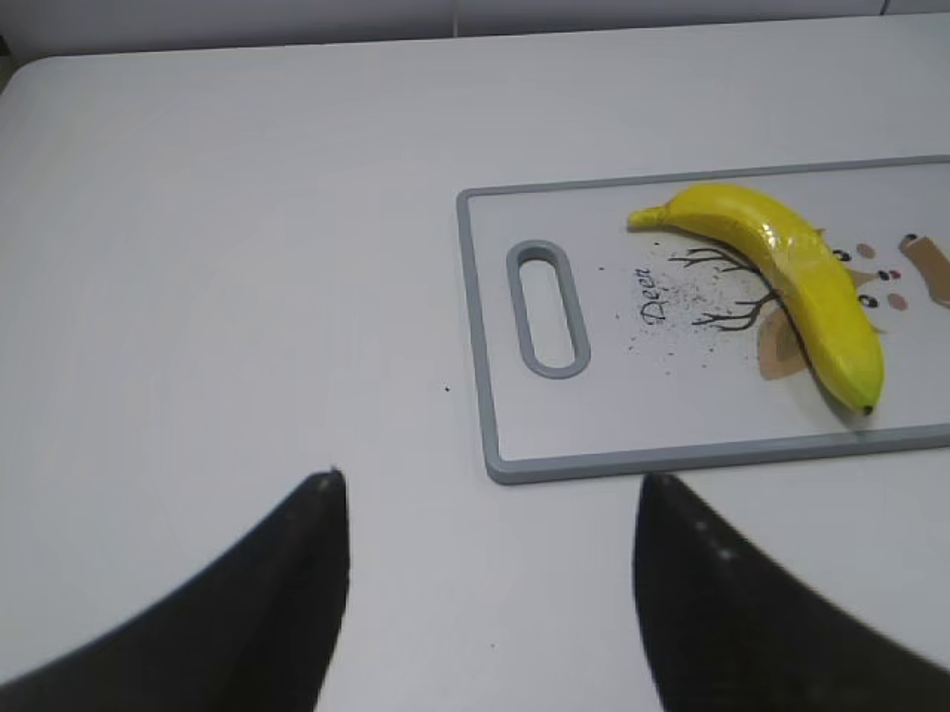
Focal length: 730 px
Q: If the hand keeps moving straight where it points, how far until the fingertips are level with the board at pixel (490, 401)? Round it. Use a full sentence.
A: Depth-wise, along the approach, the board at pixel (490, 401) lies in front of the fingers by 0.26 m.
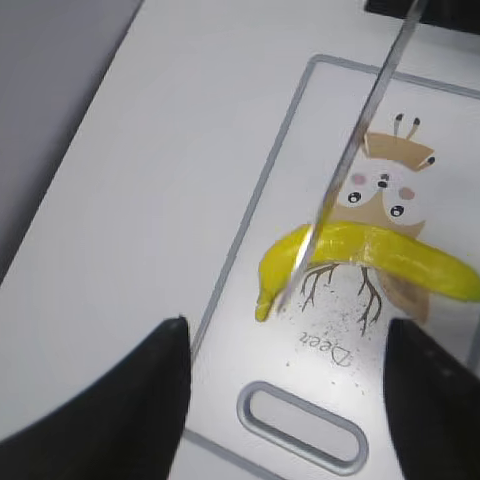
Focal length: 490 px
Q: If the hand keeps moving straight where it points, how far until the fingertips are level with the banana at pixel (374, 249)? Round it. Use a full sentence.
A: Depth-wise, along the approach, the banana at pixel (374, 249) lies in front of the fingers by 0.25 m.
